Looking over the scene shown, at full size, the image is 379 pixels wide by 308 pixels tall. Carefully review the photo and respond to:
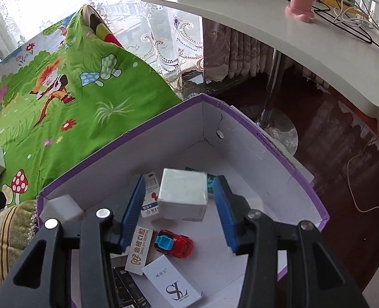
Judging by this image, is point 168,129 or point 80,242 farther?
point 168,129

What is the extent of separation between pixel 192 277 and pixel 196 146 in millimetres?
233

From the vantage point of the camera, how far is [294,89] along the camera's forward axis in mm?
1158

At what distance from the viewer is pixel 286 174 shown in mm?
200

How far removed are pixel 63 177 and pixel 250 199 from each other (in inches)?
10.74

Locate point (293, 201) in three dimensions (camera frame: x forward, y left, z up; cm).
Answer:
(20.6, -13.5, -6.6)

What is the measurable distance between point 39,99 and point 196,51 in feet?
2.697

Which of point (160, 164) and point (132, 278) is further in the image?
point (160, 164)

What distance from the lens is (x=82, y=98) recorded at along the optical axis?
29.6 cm

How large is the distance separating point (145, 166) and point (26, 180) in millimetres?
224

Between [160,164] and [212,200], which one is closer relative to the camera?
[212,200]

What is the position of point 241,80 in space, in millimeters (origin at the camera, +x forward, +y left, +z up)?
(1020, -322, 440)

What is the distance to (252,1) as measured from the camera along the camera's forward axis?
277 mm

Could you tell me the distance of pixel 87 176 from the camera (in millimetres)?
236

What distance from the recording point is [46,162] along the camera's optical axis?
0.231 metres

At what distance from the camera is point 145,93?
0.895ft

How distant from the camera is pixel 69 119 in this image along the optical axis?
276mm
